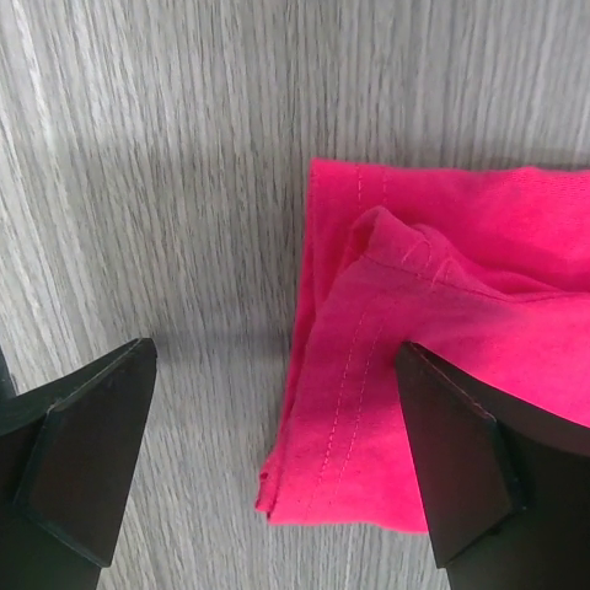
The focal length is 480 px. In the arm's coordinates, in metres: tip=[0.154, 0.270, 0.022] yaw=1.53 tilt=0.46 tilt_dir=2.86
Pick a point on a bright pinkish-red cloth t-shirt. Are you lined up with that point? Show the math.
Bright pinkish-red cloth t-shirt: at (530, 275)
Going straight down, the gripper lands at: (270, 337)
Offset right in the image ≈ 0.076 m
Offset up in the image ≈ 0.025 m
Image right, in the arm's axes = (cos(yaw), sin(yaw)) = (cos(1.53), sin(1.53)) = (0.041, 0.999)
Image up, in the arm's axes = (-sin(yaw), cos(yaw)) = (-0.999, 0.041)
Move = offset right * image right + offset up * image up = 0.076 * (0.041, 0.999) + 0.025 * (-0.999, 0.041) = (-0.022, 0.077) m
New position = tip + move = (0.154, 0.270) + (-0.022, 0.077) = (0.132, 0.347) m
Length of the move = sqrt((-0.022)^2 + 0.077^2) = 0.080 m
Lined up (within 0.02 m)? 0.080 >= 0.02, so no
